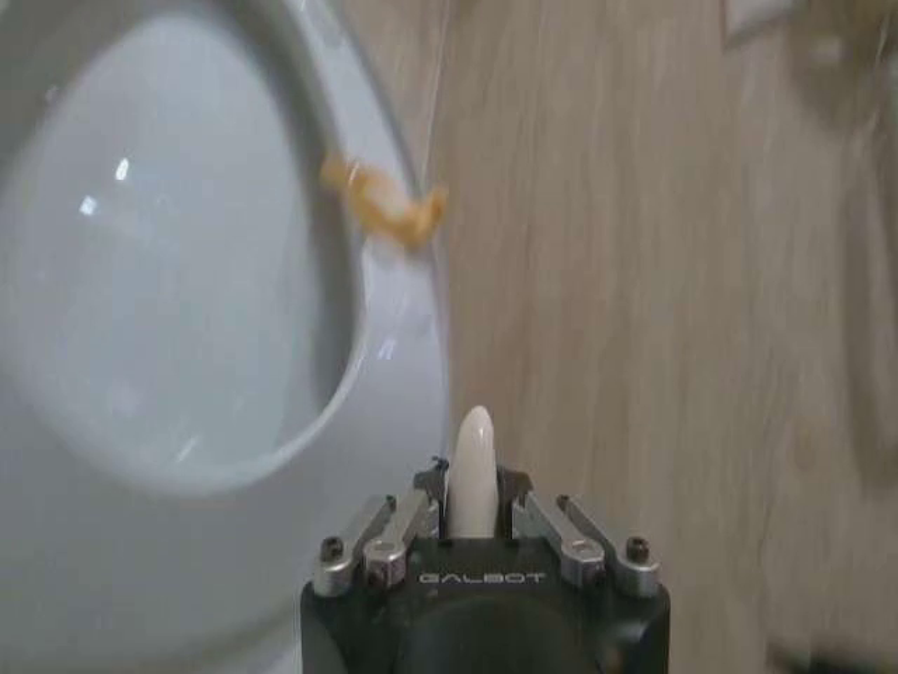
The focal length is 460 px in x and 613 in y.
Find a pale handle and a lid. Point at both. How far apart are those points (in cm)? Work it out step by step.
Pale handle: at (474, 469), depth ≈ 19.1 cm
Lid: at (155, 281), depth ≈ 28.2 cm
Difference across the image ≈ 20.3 cm
Depth difference = 28.2 − 19.1 = 9.1 cm
Distance = √(difference across the image² + depth difference²) = √(20.3² + 9.1²) = 22.2 cm
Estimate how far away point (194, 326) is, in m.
0.292
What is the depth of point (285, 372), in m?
0.333
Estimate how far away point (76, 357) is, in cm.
24.3
